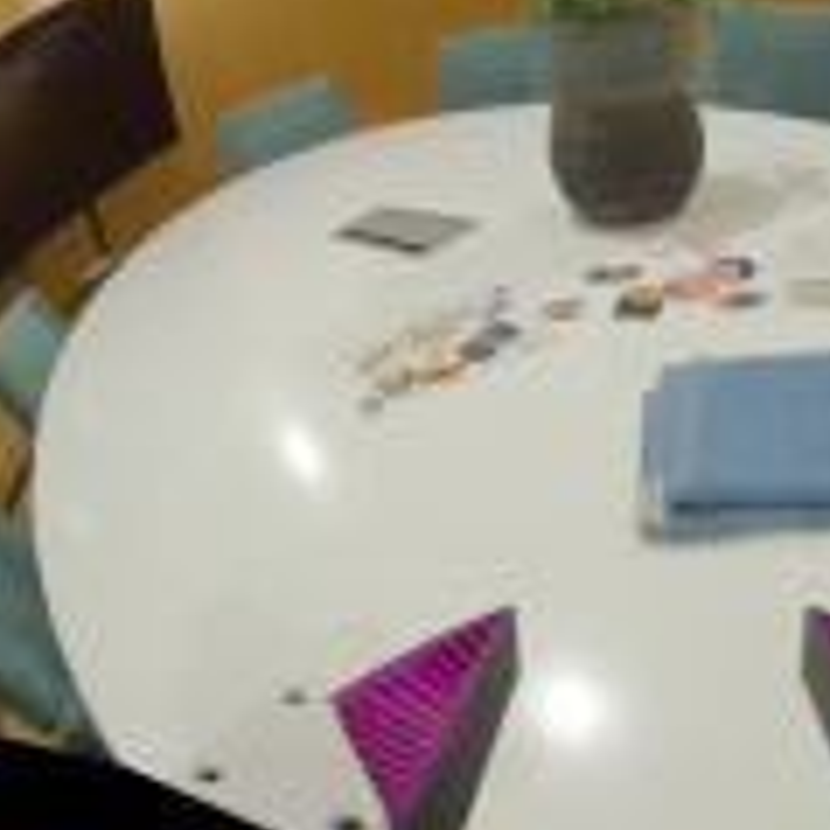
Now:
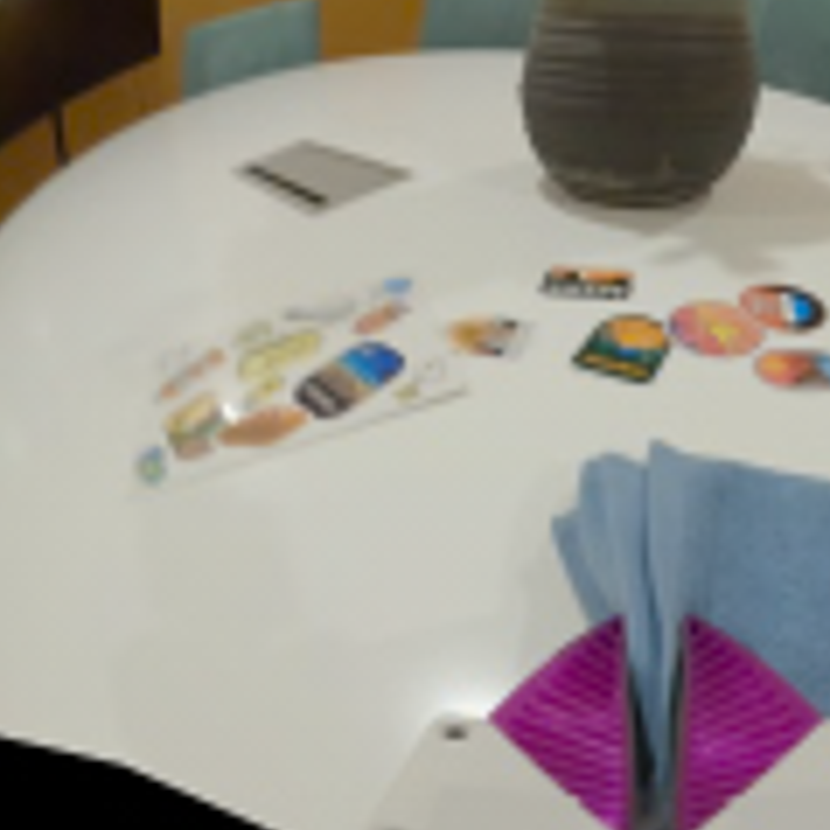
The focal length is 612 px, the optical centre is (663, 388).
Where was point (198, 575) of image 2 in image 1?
[426, 441]
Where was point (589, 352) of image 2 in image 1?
[621, 309]
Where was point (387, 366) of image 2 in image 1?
[509, 332]
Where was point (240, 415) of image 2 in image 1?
[427, 368]
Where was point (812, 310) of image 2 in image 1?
[748, 268]
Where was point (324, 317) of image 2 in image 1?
[458, 315]
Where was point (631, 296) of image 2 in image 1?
[640, 277]
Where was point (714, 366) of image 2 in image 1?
[690, 306]
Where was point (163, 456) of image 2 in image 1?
[378, 400]
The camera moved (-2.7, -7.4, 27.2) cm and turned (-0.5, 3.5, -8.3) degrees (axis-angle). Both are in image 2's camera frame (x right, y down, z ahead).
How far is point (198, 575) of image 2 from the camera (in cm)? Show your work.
Match in image 1: (426, 441)
Lens distortion: too large to triangulate
Estimated depth ≈ 20.0 cm
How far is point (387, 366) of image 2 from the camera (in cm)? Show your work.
Match in image 1: (509, 332)
Lens distortion: too large to triangulate
Estimated depth ≈ 32.0 cm
